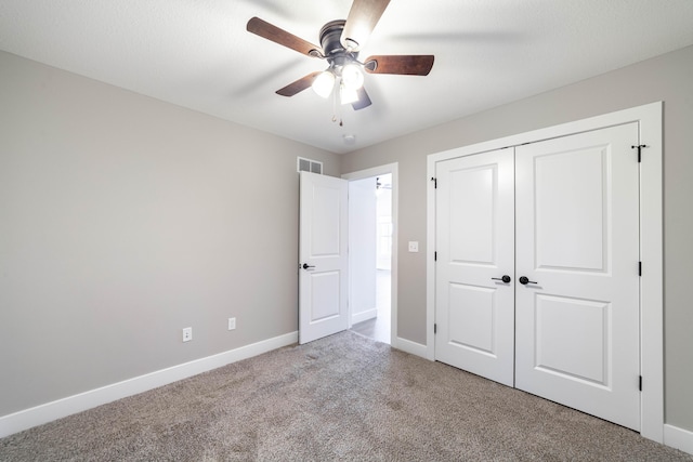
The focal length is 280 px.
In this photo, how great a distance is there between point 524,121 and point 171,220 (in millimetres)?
3204

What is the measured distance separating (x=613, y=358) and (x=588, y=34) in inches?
83.9

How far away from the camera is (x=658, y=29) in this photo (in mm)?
1601

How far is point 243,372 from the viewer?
265 cm

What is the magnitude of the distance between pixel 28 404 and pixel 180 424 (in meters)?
1.01

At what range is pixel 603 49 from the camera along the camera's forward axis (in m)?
1.76

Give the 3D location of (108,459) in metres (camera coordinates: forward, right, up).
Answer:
(1.62, -1.38, -1.33)

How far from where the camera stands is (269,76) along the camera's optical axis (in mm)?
2084

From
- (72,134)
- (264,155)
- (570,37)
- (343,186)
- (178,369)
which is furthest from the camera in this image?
(343,186)

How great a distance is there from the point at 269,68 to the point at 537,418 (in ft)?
10.4

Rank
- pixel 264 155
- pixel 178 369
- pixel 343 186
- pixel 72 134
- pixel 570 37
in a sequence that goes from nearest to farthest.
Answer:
1. pixel 570 37
2. pixel 72 134
3. pixel 178 369
4. pixel 264 155
5. pixel 343 186

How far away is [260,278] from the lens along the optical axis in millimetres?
3119

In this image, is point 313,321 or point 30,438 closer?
point 30,438

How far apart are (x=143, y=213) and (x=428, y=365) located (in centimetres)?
300

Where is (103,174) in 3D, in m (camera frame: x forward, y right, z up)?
(2.17, -1.89, 0.44)

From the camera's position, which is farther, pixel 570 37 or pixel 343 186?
pixel 343 186

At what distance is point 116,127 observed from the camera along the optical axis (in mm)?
2230

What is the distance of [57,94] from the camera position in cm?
200

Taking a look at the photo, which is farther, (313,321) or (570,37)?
(313,321)

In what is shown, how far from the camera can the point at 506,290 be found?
2.47m

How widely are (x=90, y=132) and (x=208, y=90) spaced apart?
927 mm

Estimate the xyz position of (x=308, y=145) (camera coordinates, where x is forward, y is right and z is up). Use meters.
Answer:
(3.60, -0.50, 1.10)

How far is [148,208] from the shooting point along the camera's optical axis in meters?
2.38
